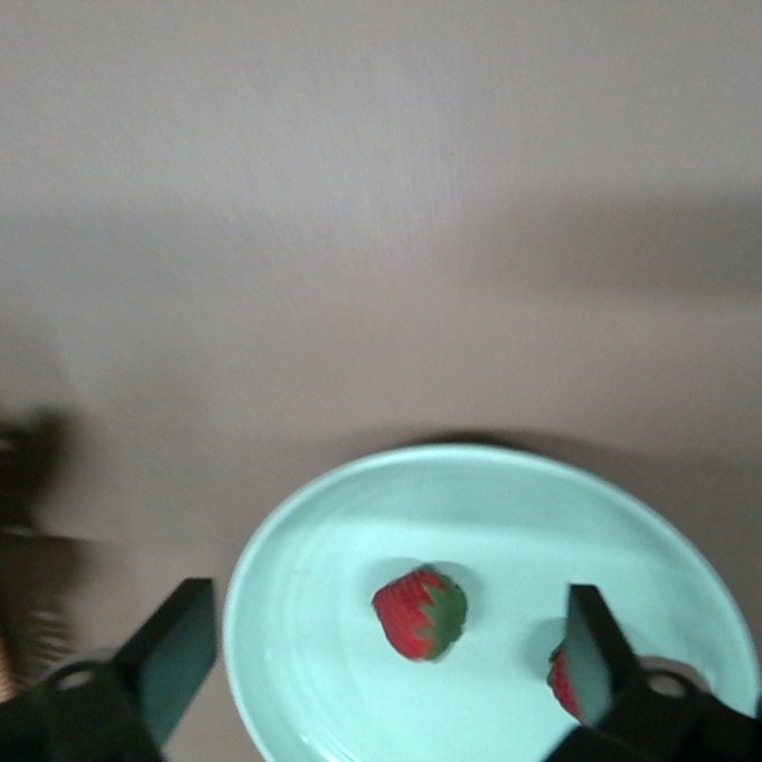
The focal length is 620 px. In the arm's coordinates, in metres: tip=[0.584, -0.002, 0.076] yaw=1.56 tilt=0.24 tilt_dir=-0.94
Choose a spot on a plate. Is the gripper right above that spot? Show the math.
Plate: at (518, 524)
Where the gripper would land: (440, 508)
Offset right in the picture ≈ 0.029 m
Offset up in the picture ≈ -0.005 m
Picture right, in the arm's axes = (cos(yaw), sin(yaw)) = (cos(1.56), sin(1.56)) = (0.011, 1.000)
Picture up, in the arm's axes = (-sin(yaw), cos(yaw)) = (-1.000, 0.011)
Move = offset right × picture right + offset up × picture up = 0.029 × (0.011, 1.000) + (-0.005) × (-1.000, 0.011) = (0.005, 0.029) m
Target = tip + move = (0.584, -0.002) + (0.005, 0.029) = (0.589, 0.027) m
Length of the move = √(0.005² + 0.029²) = 0.029 m
Lined up (within 0.02 m)? 0.029 ≥ 0.02, so no
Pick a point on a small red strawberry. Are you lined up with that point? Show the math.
Small red strawberry: at (419, 610)
Where the gripper would land: (440, 508)
Offset right in the picture ≈ -0.006 m
Offset up in the picture ≈ -0.036 m
Picture right, in the arm's axes = (cos(yaw), sin(yaw)) = (cos(1.56), sin(1.56)) = (0.011, 1.000)
Picture up, in the arm's axes = (-sin(yaw), cos(yaw)) = (-1.000, 0.011)
Move = offset right × picture right + offset up × picture up = -0.006 × (0.011, 1.000) + (-0.036) × (-1.000, 0.011) = (0.036, -0.006) m
Target = tip + move = (0.584, -0.002) + (0.036, -0.006) = (0.620, -0.008) m
Length of the move = √(0.036² + (-0.006)²) = 0.036 m
Lined up (within 0.02 m)? 0.036 ≥ 0.02, so no
